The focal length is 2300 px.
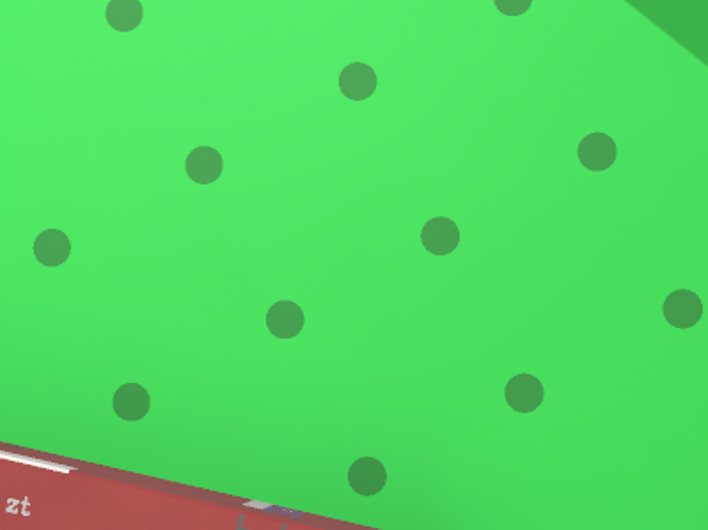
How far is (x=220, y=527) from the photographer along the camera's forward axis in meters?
0.552

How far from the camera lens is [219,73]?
591 millimetres

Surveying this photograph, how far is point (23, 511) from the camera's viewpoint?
55.8 centimetres

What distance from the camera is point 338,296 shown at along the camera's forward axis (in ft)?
1.920
